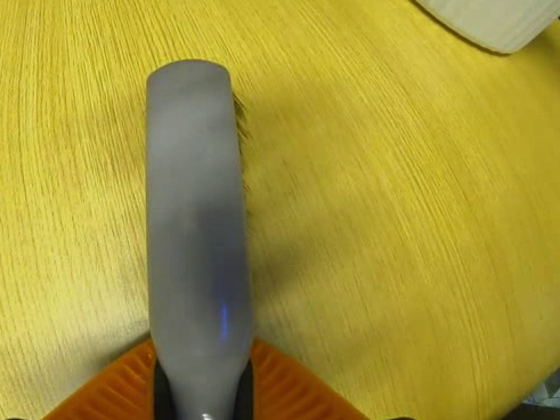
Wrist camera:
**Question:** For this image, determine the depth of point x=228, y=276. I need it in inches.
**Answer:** roughly 5 in

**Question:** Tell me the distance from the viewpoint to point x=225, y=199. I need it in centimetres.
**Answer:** roughly 12 cm

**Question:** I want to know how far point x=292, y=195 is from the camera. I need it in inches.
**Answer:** roughly 7 in

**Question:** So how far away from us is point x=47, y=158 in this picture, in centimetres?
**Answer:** roughly 14 cm

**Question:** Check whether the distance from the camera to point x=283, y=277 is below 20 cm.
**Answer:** yes

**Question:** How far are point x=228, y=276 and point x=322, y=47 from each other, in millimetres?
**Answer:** roughly 165 mm

